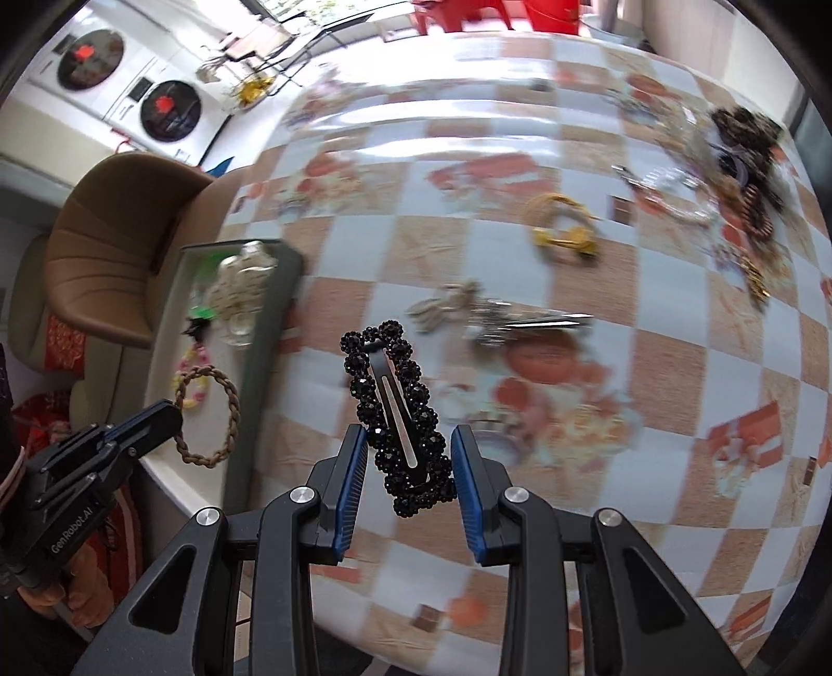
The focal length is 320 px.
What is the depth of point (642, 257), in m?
0.18
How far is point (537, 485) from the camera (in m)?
0.18
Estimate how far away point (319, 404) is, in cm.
25.2
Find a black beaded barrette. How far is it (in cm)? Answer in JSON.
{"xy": [420, 480], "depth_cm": 11.9}
